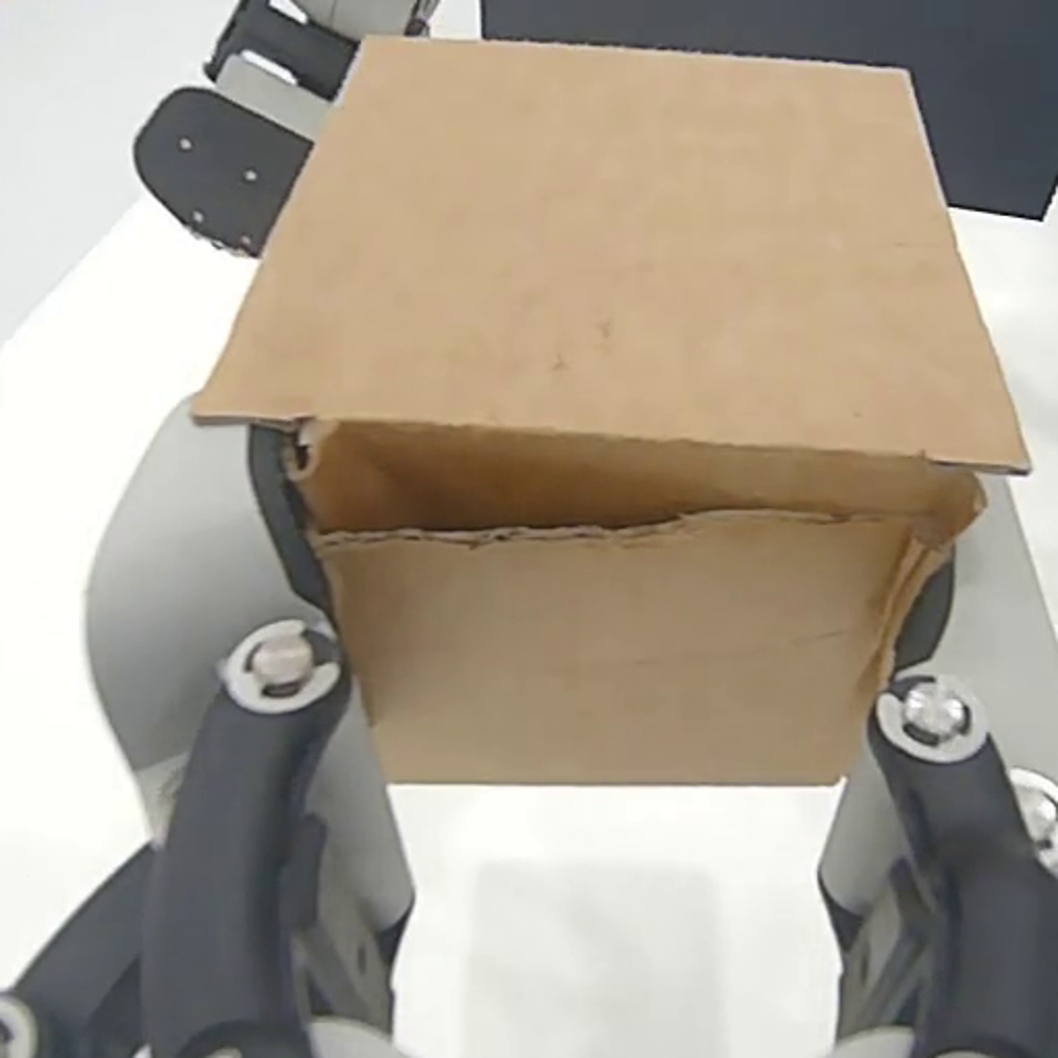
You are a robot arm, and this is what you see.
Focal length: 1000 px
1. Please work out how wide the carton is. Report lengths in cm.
8.2 cm
